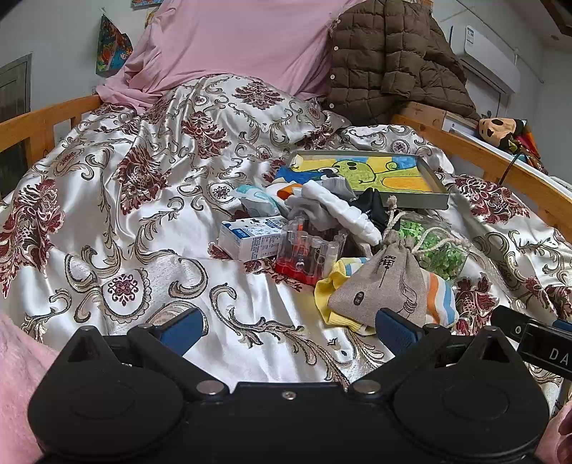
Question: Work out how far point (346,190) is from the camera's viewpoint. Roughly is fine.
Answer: 39 centimetres.

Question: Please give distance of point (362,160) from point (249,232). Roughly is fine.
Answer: 48 centimetres.

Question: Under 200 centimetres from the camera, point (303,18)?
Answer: Yes.

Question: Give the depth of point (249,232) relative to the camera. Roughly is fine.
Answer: 36 centimetres.

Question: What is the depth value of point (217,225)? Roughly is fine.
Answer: 40 centimetres.

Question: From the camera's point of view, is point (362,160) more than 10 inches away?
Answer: Yes.

